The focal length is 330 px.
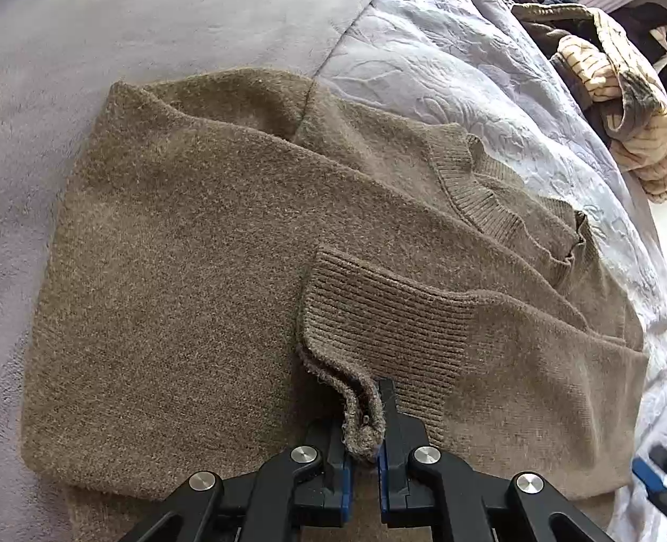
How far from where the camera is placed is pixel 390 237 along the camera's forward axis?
0.138 metres

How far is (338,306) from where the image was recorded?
0.382ft

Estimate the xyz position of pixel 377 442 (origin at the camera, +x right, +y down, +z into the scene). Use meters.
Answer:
(0.012, 0.047, 0.082)

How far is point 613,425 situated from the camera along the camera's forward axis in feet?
0.607

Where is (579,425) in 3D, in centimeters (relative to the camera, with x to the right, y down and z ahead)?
(16.0, 9.9, 15.3)

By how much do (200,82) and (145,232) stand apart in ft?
0.265

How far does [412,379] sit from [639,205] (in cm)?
61.7

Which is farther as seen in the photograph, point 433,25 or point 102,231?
point 433,25

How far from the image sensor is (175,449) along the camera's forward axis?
8.5 centimetres

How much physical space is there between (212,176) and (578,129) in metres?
0.413

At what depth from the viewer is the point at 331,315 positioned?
11.5 centimetres

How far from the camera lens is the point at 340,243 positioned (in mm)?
129

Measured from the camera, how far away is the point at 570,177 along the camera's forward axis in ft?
0.782

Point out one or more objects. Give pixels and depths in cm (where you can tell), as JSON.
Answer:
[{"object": "brown knit sweater", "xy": [216, 272], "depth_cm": 10.9}, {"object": "lilac quilted cover", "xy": [461, 64], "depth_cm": 23.7}, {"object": "plush blanket", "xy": [99, 22]}]

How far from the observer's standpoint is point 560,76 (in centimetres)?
37.8

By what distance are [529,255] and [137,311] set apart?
0.202 m

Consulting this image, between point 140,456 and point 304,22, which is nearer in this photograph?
point 140,456

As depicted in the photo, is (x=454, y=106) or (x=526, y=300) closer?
(x=526, y=300)
